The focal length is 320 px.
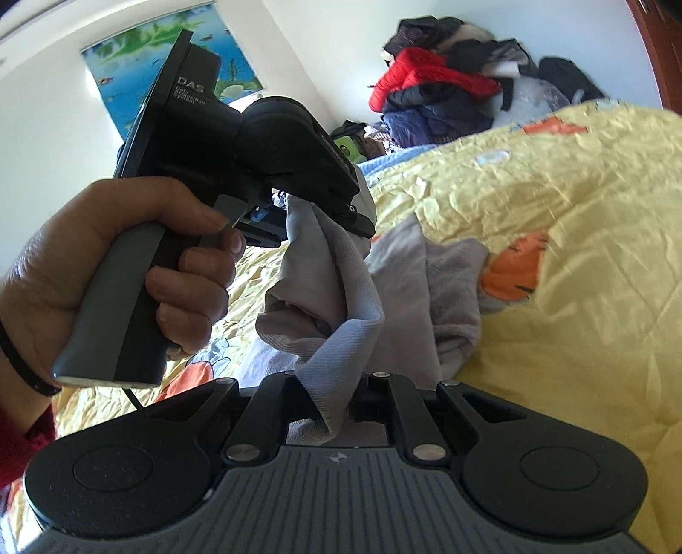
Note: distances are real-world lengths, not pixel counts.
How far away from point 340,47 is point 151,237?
273.2 centimetres

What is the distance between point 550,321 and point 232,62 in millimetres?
2885

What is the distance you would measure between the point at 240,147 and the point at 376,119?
2628mm

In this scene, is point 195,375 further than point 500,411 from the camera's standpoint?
Yes

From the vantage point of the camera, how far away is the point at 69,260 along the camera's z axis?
90 mm

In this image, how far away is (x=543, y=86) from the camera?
3.382 ft

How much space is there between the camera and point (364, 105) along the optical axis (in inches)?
92.81

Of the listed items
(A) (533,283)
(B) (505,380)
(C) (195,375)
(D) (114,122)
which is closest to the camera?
(B) (505,380)

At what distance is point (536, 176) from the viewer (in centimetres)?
30.7

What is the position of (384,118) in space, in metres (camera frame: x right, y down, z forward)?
(0.250, -0.870, 1.481)

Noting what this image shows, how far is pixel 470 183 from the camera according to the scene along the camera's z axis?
38.9 cm

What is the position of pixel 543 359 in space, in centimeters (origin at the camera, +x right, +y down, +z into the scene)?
(11.0, 3.9, 13.9)

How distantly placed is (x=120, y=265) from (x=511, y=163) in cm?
46.5

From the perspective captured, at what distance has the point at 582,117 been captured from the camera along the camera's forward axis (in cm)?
38.2

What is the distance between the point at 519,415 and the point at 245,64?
295.0 centimetres

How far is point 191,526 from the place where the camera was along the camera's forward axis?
3.4 centimetres

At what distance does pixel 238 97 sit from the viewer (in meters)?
2.178

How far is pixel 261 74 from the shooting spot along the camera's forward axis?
88.98 inches

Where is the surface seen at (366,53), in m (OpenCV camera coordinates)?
(0.235, -1.781, 1.960)

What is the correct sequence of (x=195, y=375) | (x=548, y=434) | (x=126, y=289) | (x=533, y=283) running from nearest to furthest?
(x=548, y=434)
(x=126, y=289)
(x=533, y=283)
(x=195, y=375)

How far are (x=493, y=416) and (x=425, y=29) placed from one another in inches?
70.25

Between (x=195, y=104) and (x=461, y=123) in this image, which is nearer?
(x=195, y=104)

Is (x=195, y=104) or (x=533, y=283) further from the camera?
(x=533, y=283)
